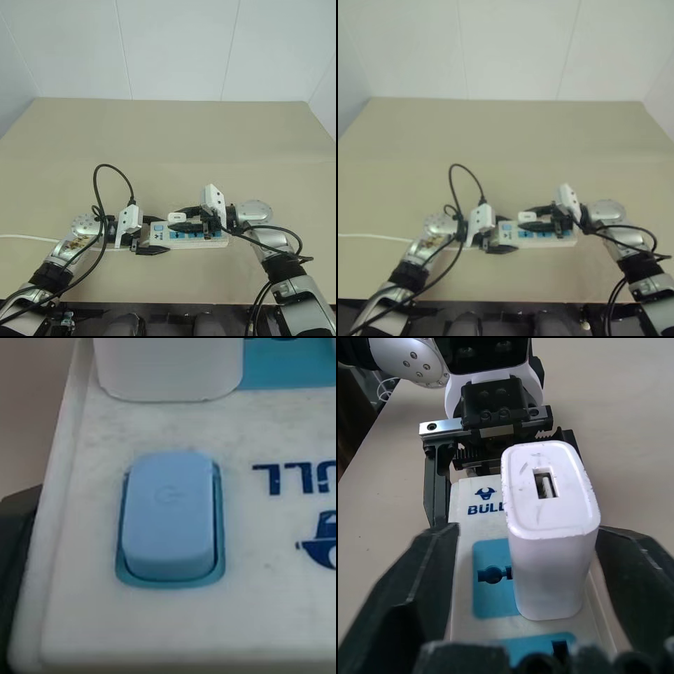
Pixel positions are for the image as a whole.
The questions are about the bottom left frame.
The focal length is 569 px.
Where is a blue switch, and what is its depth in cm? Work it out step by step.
Pixel: (172, 518)
Edges: (119, 519), (223, 519)
Size in the image = 223 - 119 = 104 px
Real size: about 1.3 cm
Distance from the camera = focal length * real size / size in the image = 569 * 1.3 / 104 = 7.1 cm
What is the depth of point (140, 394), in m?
0.086
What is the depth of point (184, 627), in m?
0.062
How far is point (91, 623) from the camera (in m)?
0.063
